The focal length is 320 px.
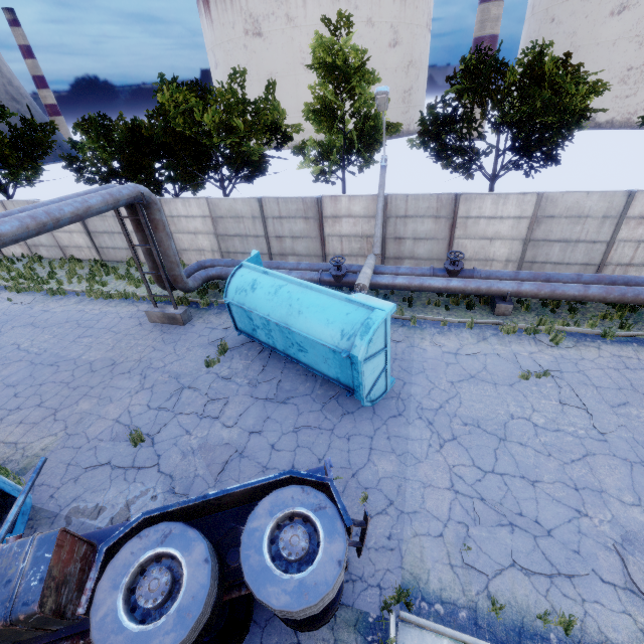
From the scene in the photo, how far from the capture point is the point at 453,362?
1016 centimetres

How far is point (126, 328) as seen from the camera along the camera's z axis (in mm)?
13320

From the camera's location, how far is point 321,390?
31.3 ft

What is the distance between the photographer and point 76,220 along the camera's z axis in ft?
29.2

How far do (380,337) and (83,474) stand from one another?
7.97 meters

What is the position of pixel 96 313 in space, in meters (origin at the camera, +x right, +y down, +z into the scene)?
(-10.24, -0.39, 14.60)

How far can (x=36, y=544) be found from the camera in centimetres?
365

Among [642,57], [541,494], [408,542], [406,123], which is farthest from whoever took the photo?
[406,123]

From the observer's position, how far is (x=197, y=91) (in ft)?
56.3

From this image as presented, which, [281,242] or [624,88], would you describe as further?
[624,88]

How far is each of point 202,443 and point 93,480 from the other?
100 inches

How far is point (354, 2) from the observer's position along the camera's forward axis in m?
59.2

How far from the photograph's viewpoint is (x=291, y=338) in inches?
364

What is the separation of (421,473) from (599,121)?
8248 centimetres

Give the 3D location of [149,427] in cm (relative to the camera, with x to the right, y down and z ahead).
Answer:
(-476, 290, 889)

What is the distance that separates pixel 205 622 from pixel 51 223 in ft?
30.6

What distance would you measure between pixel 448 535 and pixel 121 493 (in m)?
7.09

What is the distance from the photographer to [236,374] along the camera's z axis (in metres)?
10.4

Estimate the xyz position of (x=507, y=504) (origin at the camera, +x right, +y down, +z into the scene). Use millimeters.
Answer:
(3772, 3711, 6543)

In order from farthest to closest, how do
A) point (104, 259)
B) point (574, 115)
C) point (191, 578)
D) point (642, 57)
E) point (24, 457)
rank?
point (642, 57) > point (104, 259) > point (574, 115) > point (24, 457) > point (191, 578)

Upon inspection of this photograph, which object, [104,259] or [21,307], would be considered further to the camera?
[104,259]

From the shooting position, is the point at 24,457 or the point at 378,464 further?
the point at 24,457

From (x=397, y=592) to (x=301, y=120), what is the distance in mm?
79350
